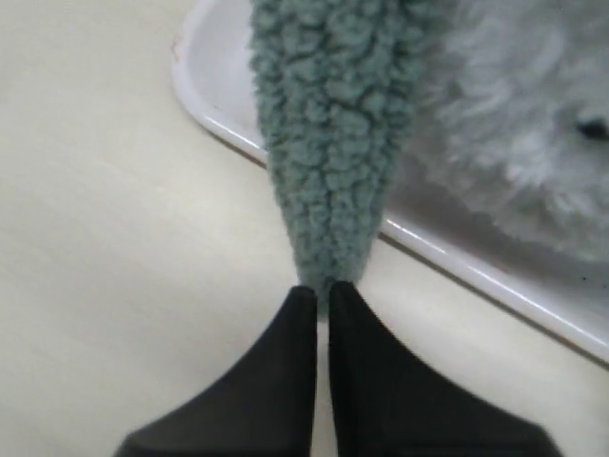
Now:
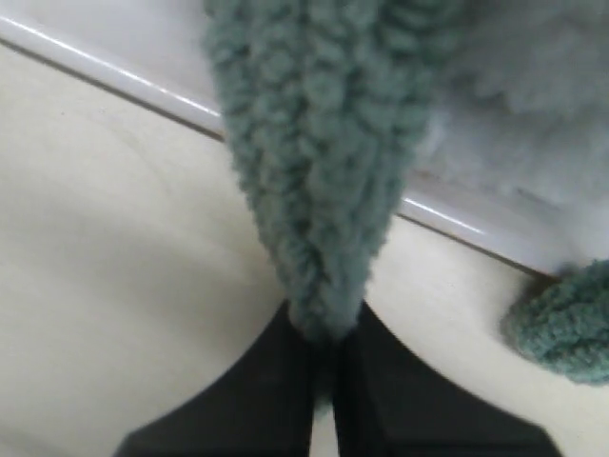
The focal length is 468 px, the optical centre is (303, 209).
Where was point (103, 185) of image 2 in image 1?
hidden
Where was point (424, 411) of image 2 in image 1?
on the gripper
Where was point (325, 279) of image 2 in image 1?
moved
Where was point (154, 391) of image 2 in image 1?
out of view
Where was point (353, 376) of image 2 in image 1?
on the gripper
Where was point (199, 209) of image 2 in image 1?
hidden
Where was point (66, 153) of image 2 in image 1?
hidden
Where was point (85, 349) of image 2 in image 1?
out of view
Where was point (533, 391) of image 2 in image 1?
out of view
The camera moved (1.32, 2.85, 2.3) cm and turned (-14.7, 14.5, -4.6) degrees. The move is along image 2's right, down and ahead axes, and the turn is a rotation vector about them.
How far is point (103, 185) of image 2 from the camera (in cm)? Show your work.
Same point in image 1: hidden, so can't triangulate
Estimated depth ≈ 13.3 cm
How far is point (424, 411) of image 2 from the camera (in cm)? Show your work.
Same point in image 1: it moves with the camera, so can't triangulate
Estimated depth ≈ 6.1 cm
